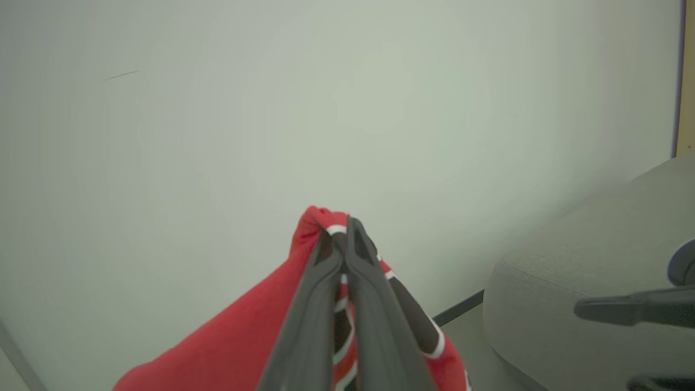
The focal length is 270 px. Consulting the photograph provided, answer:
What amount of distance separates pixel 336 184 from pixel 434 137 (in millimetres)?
314

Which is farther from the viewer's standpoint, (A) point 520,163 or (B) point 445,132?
(A) point 520,163

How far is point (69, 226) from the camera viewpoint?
18.91 inches

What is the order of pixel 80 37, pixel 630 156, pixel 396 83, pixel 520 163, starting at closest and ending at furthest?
pixel 80 37 < pixel 396 83 < pixel 520 163 < pixel 630 156

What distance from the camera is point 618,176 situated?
114.4 centimetres

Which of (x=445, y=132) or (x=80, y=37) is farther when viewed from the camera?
(x=445, y=132)

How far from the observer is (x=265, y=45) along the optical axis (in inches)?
21.37

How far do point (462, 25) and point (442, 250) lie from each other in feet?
2.093

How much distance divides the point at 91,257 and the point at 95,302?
9.5 cm

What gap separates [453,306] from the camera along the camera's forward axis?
897mm

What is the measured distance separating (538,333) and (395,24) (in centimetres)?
74.1

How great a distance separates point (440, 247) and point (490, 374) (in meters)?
0.363

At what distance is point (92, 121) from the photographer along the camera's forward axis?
1.537 ft

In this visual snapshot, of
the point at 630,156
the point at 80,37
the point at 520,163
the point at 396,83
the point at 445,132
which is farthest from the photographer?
the point at 630,156

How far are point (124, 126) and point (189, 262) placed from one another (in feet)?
0.981

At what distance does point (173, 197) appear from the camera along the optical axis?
21.22 inches

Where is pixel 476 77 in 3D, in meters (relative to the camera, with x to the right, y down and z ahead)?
(0.368, -0.373, 0.745)

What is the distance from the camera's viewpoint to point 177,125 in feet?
1.705

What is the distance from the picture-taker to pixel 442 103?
723 mm

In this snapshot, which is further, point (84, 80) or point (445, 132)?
point (445, 132)

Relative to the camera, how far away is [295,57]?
569 mm

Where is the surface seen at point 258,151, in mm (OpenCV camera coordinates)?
(-201, -124, 583)

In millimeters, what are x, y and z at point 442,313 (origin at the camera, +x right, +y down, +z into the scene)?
(317, 360, 881)
